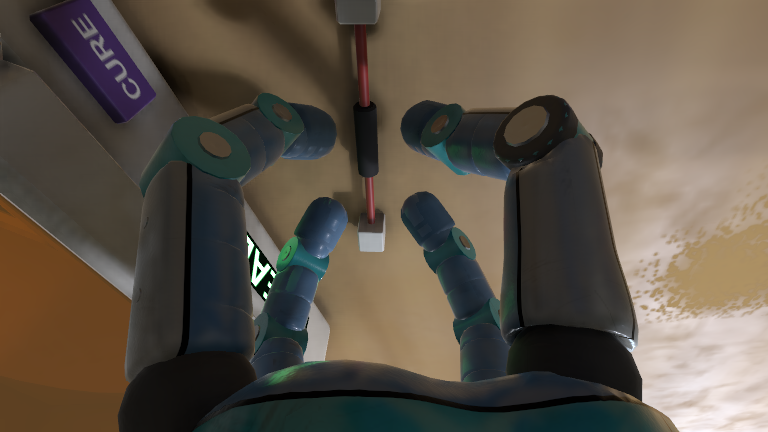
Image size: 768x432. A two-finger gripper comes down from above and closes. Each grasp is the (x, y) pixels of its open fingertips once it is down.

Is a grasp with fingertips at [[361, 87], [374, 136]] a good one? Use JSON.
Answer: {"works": false, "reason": "too_narrow"}

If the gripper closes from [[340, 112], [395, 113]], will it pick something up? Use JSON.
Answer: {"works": true}

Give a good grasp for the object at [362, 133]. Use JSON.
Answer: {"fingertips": [[333, 149], [406, 150]]}

